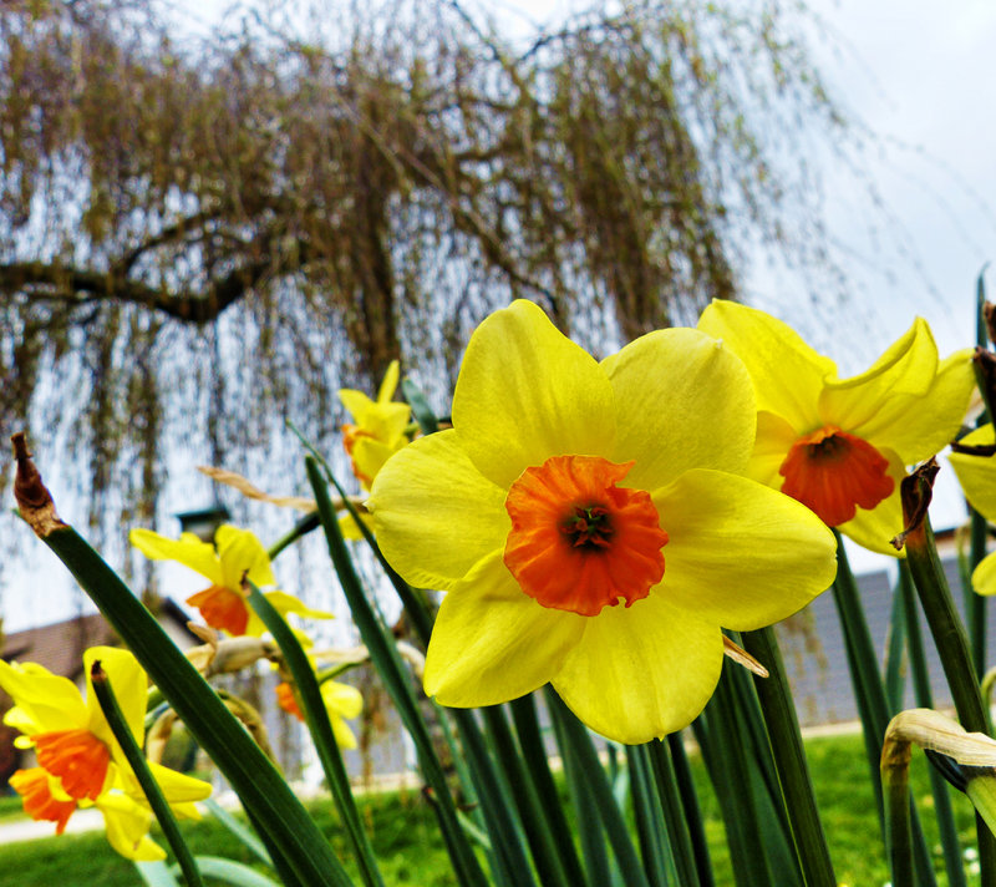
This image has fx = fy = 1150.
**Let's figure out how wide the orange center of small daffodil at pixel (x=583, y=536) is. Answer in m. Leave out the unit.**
0.030

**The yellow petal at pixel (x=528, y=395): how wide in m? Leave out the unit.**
0.027

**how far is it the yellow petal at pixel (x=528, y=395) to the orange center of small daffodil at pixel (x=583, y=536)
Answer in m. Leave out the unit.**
0.027

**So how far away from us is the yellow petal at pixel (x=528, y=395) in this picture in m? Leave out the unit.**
0.198

